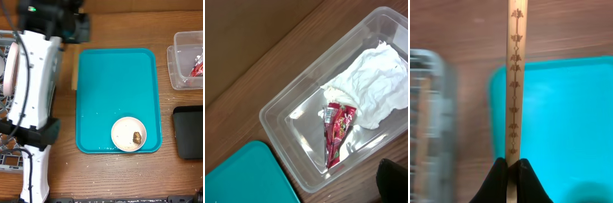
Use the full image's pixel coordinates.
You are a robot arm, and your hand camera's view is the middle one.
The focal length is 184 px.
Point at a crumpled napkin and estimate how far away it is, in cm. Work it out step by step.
Pixel: (375, 89)
Edges: (351, 64), (388, 115)
Size in pixels = √((388 − 351)² + (115 − 64)²) = 63 px
Actual size ≈ 13.4 cm
Distance = focal length × actual size / size in pixels = 184 × 13.4 / 63 = 39.1 cm
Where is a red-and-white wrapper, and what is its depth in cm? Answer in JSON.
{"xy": [336, 132], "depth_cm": 36.2}
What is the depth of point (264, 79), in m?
0.520
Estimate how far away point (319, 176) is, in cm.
40.9
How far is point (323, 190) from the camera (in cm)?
40.0
